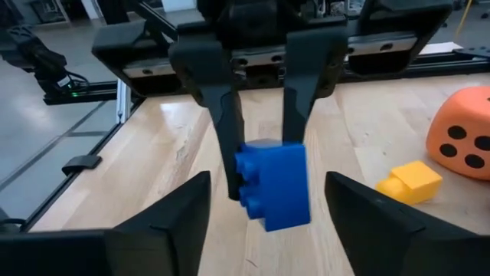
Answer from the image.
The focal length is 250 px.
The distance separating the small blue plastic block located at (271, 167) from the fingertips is 17 millimeters.
